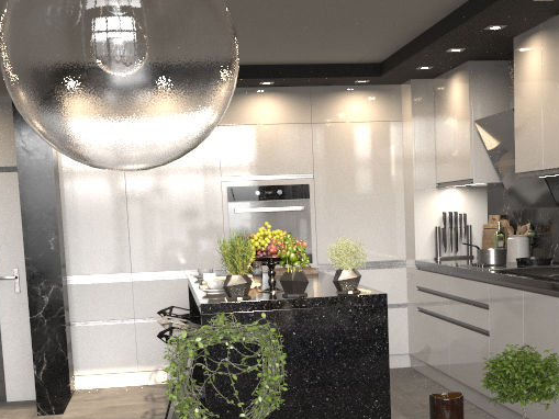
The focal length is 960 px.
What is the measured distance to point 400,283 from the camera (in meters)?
7.86

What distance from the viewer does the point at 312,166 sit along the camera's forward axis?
7.78 metres

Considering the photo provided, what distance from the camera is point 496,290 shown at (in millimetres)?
5708

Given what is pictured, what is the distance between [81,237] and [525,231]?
336 cm

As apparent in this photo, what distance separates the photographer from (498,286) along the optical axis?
5689 mm

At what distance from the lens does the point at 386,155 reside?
7851mm

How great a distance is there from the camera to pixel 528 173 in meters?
5.71

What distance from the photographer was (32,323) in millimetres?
7179

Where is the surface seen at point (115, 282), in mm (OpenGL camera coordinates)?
(-1278, -577, -7582)

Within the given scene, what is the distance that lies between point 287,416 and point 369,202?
138 inches

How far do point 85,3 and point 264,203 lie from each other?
6.82 meters

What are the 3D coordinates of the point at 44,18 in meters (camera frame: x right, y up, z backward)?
(-0.21, 0.17, -0.92)

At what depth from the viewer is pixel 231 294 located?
4667 mm

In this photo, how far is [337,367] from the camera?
4.59 m

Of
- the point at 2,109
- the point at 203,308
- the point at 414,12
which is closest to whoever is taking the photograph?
the point at 203,308

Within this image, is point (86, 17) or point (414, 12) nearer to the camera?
point (86, 17)

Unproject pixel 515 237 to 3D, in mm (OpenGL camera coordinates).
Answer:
(1648, -195, -6672)

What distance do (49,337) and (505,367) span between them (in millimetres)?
4878

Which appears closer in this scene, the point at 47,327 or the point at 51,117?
the point at 51,117

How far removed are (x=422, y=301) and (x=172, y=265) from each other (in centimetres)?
198

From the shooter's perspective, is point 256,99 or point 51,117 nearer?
point 51,117

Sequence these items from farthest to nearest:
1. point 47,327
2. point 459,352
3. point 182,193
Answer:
point 182,193, point 47,327, point 459,352

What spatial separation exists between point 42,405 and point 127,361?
76 cm
